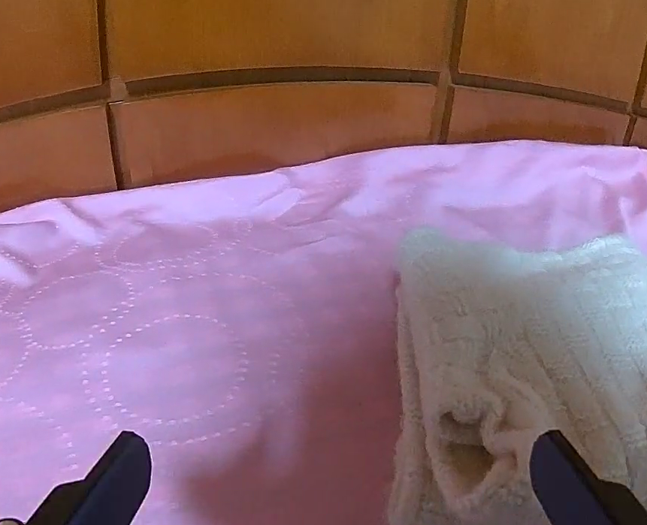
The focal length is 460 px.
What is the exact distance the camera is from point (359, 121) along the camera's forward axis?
518 mm

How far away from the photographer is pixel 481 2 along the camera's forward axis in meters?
0.459

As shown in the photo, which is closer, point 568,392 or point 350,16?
point 568,392

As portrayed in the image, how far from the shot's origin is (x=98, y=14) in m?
0.372

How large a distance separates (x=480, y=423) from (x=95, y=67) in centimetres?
46.0

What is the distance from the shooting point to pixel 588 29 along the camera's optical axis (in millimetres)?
497

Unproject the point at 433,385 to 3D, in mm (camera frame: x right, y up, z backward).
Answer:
(54, -59, -215)

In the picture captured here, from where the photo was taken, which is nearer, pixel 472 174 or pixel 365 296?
pixel 365 296

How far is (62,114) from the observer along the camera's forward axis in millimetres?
417

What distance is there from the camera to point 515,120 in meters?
0.560

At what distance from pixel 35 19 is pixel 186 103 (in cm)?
19.4

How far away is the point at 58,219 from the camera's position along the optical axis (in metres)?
0.441

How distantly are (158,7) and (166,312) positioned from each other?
29.8cm

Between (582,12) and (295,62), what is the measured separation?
39.1cm

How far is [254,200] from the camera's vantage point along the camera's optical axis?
0.481 m

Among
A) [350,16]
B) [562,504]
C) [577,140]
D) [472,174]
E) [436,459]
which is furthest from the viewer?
[577,140]

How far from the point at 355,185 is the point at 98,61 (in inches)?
12.02

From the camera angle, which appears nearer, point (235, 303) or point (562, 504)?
point (562, 504)

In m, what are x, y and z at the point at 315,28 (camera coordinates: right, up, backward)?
(-0.009, 0.247, -0.443)

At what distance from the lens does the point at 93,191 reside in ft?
1.564

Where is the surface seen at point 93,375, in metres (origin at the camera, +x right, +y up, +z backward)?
(-0.164, -0.077, -0.293)

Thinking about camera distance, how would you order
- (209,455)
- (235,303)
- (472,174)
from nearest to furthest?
(209,455) < (235,303) < (472,174)

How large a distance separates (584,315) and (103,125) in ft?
1.540
